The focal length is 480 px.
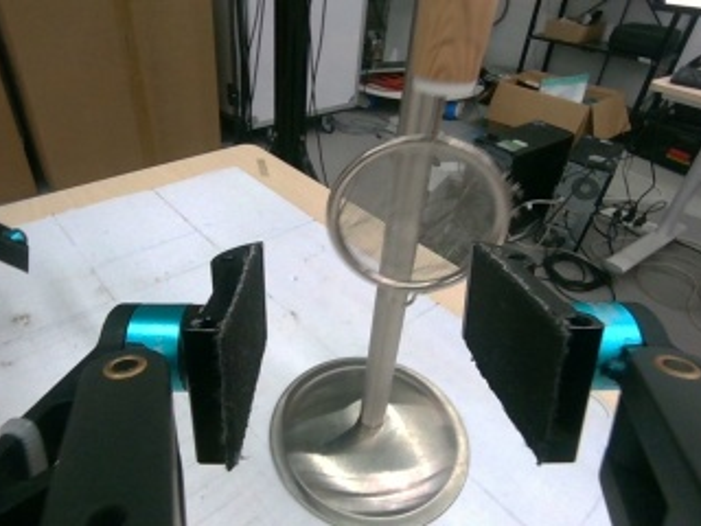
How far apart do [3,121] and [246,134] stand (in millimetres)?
858

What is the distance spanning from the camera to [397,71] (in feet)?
9.423

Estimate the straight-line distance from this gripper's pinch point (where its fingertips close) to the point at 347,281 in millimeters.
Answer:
396

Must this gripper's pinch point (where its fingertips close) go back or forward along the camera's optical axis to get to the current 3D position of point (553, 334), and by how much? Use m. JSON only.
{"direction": "back", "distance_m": 0.039}

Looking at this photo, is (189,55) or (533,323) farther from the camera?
(189,55)

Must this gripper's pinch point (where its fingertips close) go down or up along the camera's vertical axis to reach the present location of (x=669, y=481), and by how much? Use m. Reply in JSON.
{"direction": "down", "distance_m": 0.018}

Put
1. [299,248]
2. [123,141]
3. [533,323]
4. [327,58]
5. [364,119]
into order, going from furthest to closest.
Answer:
[364,119] → [327,58] → [123,141] → [299,248] → [533,323]

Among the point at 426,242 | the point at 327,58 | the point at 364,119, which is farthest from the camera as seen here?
the point at 364,119

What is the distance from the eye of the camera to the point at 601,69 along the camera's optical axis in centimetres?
277.8

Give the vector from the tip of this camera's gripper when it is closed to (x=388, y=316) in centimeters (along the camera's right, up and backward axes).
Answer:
(2.2, -2.6, -17.4)

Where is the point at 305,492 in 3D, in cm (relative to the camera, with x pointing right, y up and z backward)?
(-3.0, -15.3, -31.7)

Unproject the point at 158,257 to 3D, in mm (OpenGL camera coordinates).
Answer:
(-213, 6, -515)

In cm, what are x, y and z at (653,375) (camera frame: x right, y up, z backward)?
(3.9, -1.5, -6.5)

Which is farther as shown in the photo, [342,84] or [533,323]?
[342,84]

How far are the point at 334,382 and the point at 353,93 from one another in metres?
2.575

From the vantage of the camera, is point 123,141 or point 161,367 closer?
point 161,367

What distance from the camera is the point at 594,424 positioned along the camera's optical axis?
15.22 inches

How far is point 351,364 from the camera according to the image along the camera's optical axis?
16.06 inches

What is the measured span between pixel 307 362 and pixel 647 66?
2.915 metres

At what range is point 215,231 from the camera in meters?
0.566

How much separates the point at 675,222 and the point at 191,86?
191.9 centimetres

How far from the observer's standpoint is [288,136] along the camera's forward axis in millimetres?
1504

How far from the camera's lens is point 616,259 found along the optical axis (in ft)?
5.448

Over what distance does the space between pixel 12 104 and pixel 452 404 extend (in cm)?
191.1

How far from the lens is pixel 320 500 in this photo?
312 millimetres

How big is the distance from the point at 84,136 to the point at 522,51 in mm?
2584

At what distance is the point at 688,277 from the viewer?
68.04 inches
